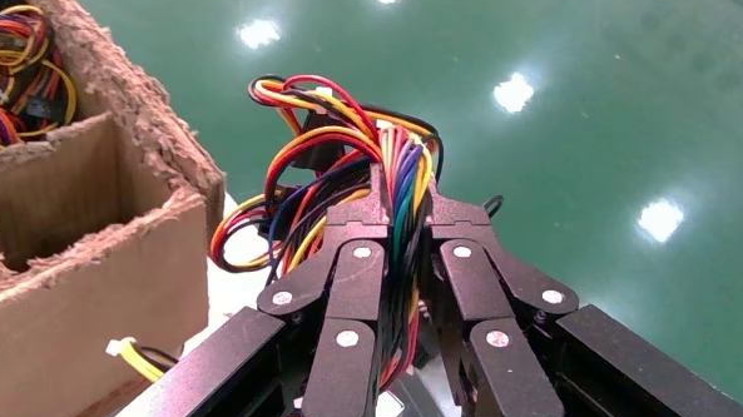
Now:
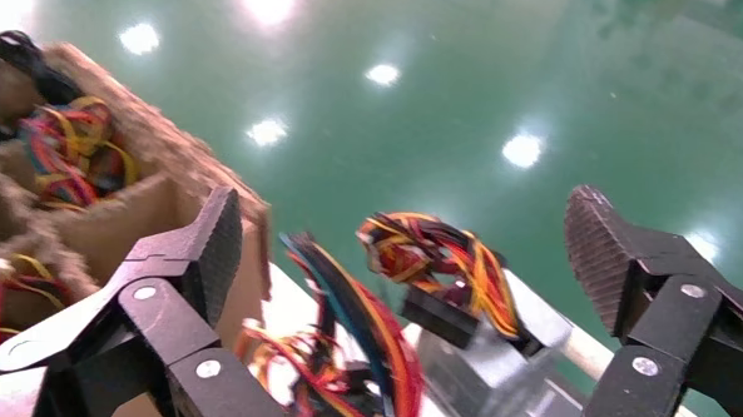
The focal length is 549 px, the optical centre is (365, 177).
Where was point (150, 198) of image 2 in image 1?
[86, 141]
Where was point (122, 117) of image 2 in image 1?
[63, 32]
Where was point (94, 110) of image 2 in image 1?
[28, 20]
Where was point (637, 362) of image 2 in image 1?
on the gripper
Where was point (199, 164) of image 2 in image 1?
[149, 111]
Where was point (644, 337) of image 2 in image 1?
on the gripper
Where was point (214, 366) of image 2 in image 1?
on the gripper
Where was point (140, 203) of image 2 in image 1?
[72, 146]
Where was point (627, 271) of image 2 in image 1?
on the gripper
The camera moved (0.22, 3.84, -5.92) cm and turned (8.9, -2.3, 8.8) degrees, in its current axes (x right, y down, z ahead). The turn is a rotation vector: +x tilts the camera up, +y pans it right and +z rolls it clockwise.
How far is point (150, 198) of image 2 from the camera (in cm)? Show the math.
Same point in image 1: (86, 141)
Lens distortion: small
Without the rotation = (86, 141) rotated by (-8.9, 2.3, -8.8) degrees = (115, 267)
Parallax in y = 267 - 198 = 69 px
Pixels from centre = 267 - 177 = 90 px
Depth = (focal length × move down - pixels from centre × move ahead) / parallax = (549 × 3.84 - 90 × (-5.92)) / 69 = (2108.16 - (-532.8)) / 69 = 2640.96 / 69 = 38.3 cm
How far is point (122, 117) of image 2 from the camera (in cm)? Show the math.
Same point in image 1: (63, 32)
Lens distortion: small
Without the rotation = (63, 32) rotated by (-8.9, 2.3, -8.8) degrees = (86, 166)
Parallax in y = 166 - 117 = 49 px
Pixels from centre = 166 - 177 = -11 px
Depth = (focal length × move down - pixels from centre × move ahead) / parallax = (549 × 3.84 - (-11) × (-5.92)) / 49 = (2108.16 - 65.12) / 49 = 2043.04 / 49 = 41.7 cm
